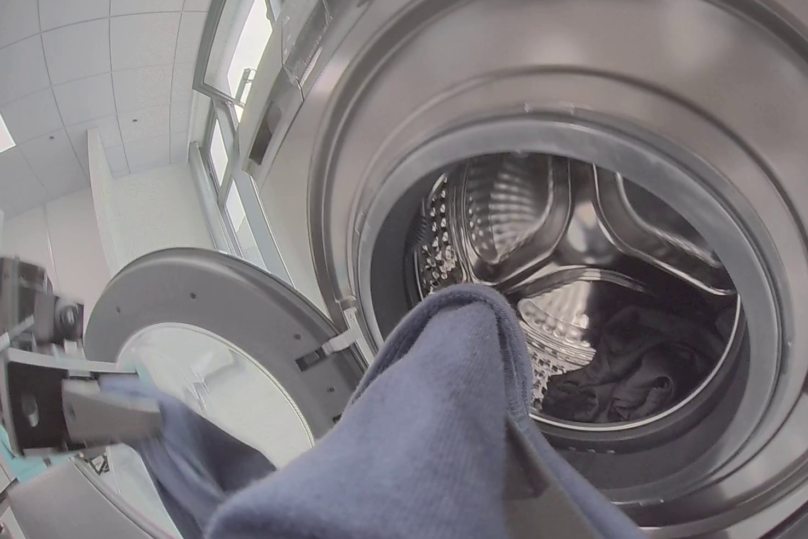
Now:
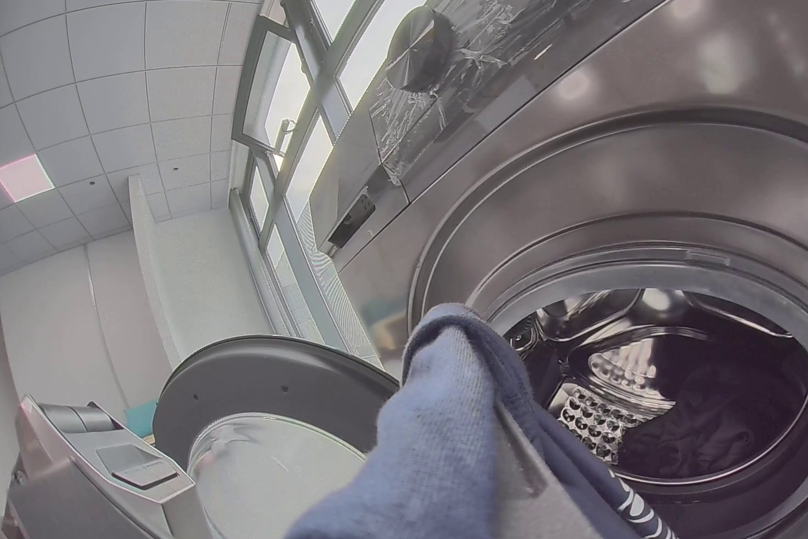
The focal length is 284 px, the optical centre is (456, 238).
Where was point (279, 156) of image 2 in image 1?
[239, 107]
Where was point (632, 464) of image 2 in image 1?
[552, 409]
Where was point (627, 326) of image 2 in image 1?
[551, 268]
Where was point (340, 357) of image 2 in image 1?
[245, 266]
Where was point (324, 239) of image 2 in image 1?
[246, 157]
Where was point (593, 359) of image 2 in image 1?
[522, 304]
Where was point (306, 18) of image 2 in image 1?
out of view
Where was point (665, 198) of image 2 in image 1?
[509, 52]
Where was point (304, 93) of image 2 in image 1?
[266, 39]
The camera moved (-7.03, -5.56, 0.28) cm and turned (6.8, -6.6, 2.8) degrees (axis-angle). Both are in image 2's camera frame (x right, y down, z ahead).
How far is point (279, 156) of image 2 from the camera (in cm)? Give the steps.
Same point in image 1: (239, 107)
Lens distortion: too large to triangulate
Depth ≈ 239.4 cm
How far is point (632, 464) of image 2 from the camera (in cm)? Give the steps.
Same point in image 1: (552, 409)
Lens distortion: too large to triangulate
Depth ≈ 27.8 cm
